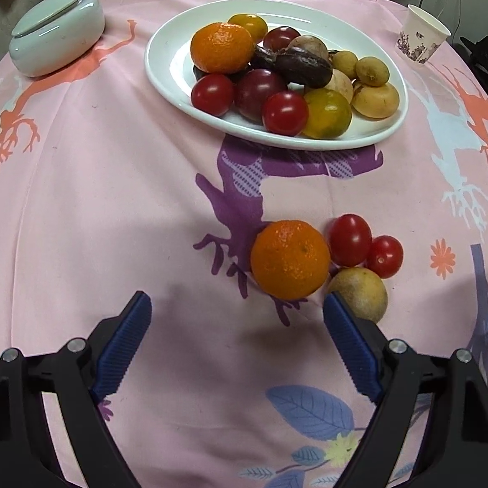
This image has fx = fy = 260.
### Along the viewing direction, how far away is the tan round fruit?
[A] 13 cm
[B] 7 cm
[A] 13 cm

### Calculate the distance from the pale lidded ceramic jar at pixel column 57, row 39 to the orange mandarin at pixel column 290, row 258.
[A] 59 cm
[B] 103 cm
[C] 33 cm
[C] 33 cm

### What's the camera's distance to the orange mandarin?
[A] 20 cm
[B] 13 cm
[B] 13 cm

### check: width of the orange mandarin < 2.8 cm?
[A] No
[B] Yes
[A] No

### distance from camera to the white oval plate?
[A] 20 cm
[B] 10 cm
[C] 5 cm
[A] 20 cm

